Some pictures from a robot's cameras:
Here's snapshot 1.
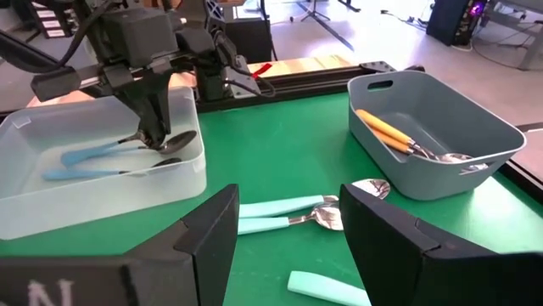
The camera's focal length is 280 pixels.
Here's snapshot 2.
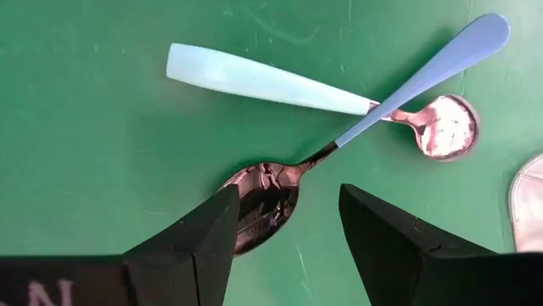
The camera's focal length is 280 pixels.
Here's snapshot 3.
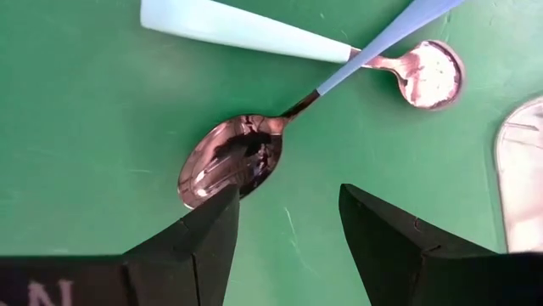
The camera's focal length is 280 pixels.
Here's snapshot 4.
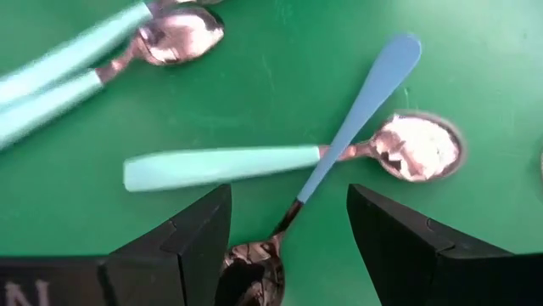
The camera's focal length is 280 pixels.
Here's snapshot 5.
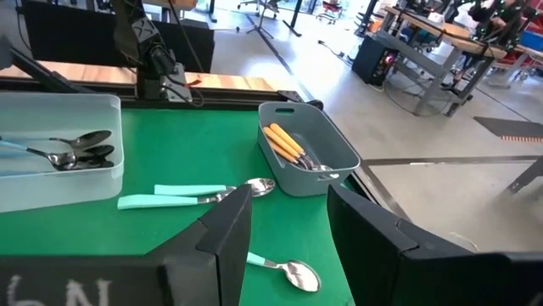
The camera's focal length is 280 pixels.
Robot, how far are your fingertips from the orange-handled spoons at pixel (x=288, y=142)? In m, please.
0.444 metres
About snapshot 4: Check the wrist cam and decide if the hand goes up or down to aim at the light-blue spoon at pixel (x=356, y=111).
Up
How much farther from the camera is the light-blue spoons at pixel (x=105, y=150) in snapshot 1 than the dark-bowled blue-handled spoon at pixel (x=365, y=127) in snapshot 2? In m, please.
0.251 metres
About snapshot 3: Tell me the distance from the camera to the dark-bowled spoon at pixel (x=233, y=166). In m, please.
0.146 metres
